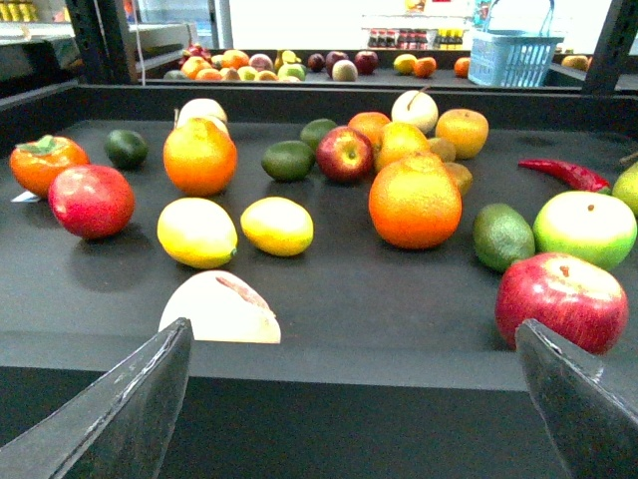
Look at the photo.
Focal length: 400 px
> Of the surface at (x=62, y=414) and the lemon @ (x=197, y=231), which one is farther from the camera? Reply in plain English.
That's the lemon @ (x=197, y=231).
> What distance separates the shelf @ (x=398, y=299) from the red apple @ (x=93, y=200)? Reply in plain English.
~33.2 centimeters
> Find the depth of the red apple @ (x=93, y=200). Reply in plain English.
Looks like 41.9 centimeters.
